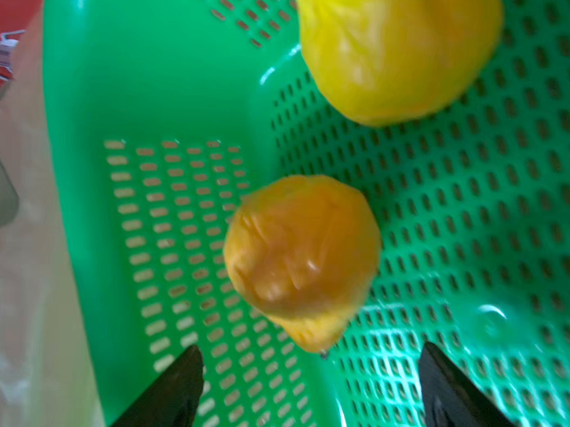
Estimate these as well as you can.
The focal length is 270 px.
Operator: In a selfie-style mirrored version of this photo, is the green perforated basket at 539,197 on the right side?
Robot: No.
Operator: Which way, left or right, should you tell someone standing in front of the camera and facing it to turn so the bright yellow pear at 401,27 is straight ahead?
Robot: Left.
